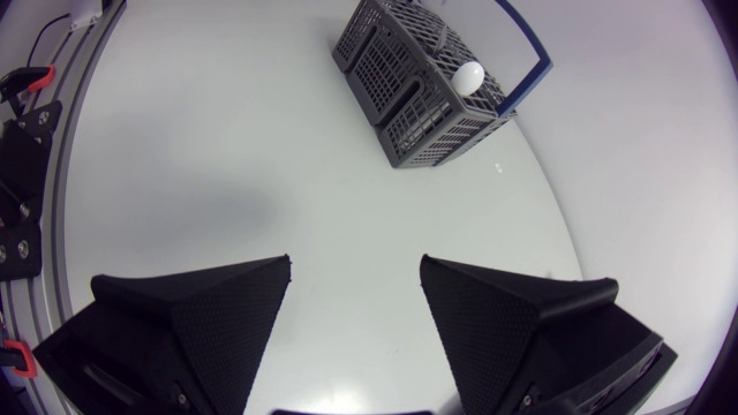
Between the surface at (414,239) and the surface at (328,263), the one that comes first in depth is the surface at (328,263).
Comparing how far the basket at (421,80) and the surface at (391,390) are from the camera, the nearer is the surface at (391,390).
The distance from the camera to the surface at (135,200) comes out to sixteen centimetres.
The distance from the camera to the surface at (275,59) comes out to thirty centimetres.
